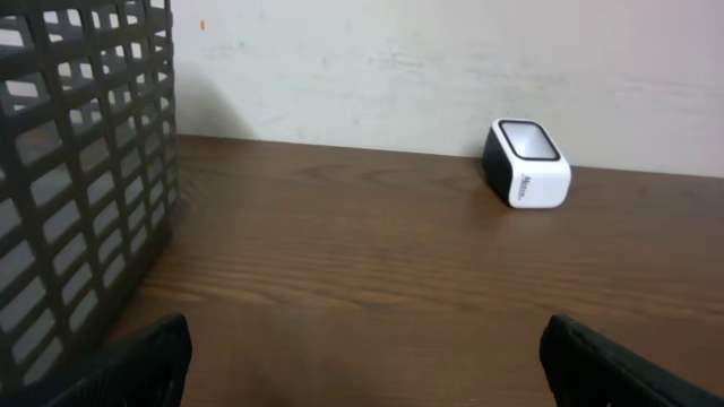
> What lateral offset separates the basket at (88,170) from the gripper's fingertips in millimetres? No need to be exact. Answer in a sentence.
Compared with the fingertips, the basket at (88,170) sits off to the side by 163 mm to the left.
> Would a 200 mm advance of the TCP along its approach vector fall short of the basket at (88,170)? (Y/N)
N
